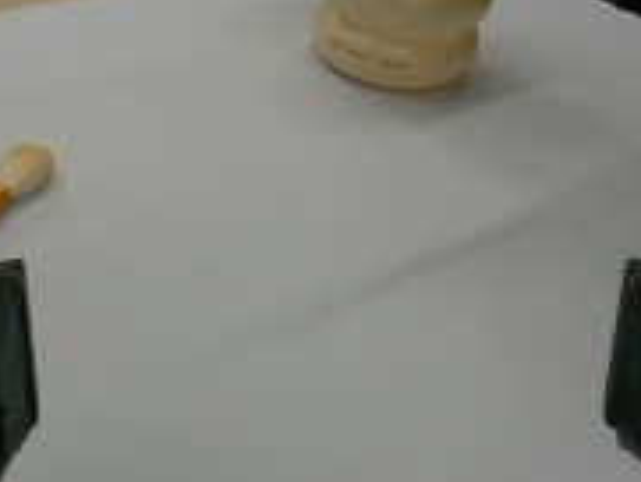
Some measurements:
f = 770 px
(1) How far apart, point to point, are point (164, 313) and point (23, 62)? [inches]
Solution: Point (23, 62) lies at a distance from point (164, 313) of about 8.8in.
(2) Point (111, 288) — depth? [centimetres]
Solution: In camera coordinates, point (111, 288) has a depth of 30.3cm.
